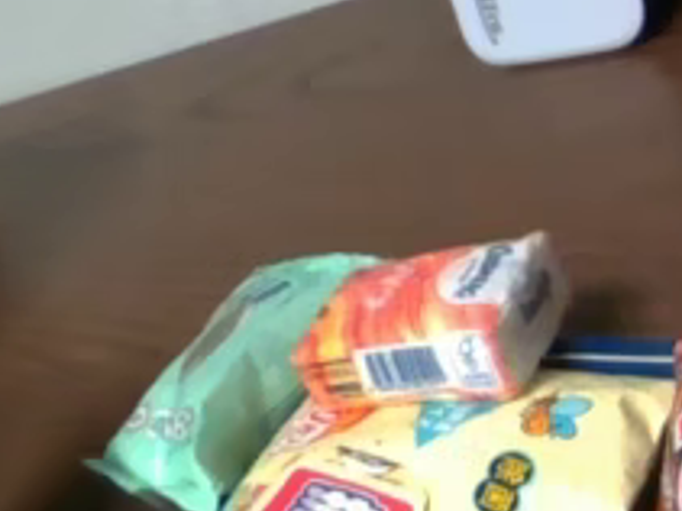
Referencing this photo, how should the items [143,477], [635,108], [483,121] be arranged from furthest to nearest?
1. [483,121]
2. [635,108]
3. [143,477]

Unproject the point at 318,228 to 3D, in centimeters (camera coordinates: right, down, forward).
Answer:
(-1.2, -1.2, 49.7)

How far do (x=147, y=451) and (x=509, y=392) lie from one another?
5.33 inches

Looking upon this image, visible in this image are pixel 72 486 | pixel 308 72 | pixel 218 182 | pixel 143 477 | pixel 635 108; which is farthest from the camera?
pixel 308 72

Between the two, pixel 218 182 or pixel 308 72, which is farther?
pixel 308 72

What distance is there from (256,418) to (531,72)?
0.237 meters

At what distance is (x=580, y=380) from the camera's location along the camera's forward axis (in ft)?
1.026

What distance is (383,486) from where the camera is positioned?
30.0 cm

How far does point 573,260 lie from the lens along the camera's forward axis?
1.304 feet

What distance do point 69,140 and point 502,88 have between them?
0.364 meters

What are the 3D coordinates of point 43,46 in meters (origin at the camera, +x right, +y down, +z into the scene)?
(-0.250, -0.178, 0.867)

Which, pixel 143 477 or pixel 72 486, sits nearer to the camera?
pixel 143 477

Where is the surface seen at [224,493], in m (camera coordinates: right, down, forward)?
(-0.038, 0.078, 0.343)

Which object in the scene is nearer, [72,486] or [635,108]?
[72,486]

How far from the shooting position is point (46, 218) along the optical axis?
2.170ft

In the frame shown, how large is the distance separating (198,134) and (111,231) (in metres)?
0.093

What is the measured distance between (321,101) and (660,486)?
13.92 inches

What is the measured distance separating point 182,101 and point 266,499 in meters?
0.444

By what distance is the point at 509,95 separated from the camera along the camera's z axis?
0.514 m

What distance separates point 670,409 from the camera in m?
0.296

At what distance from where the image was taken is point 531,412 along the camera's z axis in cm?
30.5

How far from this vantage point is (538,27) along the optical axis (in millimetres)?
507

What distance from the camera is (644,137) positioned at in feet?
1.442
